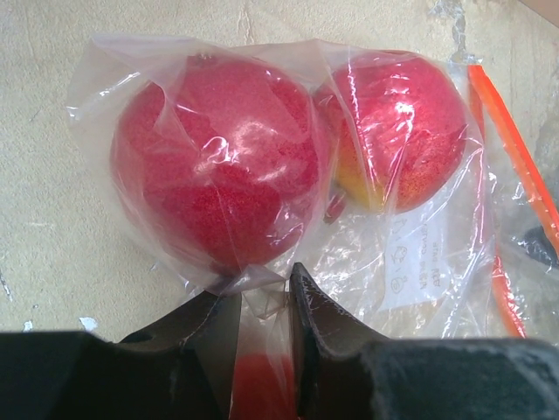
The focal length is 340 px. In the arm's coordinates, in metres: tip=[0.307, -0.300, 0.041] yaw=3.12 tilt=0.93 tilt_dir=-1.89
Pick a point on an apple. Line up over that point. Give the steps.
Apple: at (220, 152)
Where the gripper would land: (248, 264)
Offset right in the picture ≈ -0.029 m
Offset up in the picture ≈ 0.039 m
Picture right, in the arm's axes = (cos(yaw), sin(yaw)) = (cos(3.12), sin(3.12)) = (-1.000, 0.022)
Picture up, in the arm's axes = (-sin(yaw), cos(yaw)) = (-0.022, -1.000)
Move = offset right × picture right + offset up × picture up = -0.029 × (-1.000, 0.022) + 0.039 × (-0.022, -1.000) = (0.028, -0.040) m
Goal = tip + move = (0.307, -0.300) + (0.028, -0.040) = (0.335, -0.340) m
Length of the move = √(0.028² + (-0.040)²) = 0.049 m
Lined up before moving (within 0.02 m)? 0.049 ≥ 0.02, so no
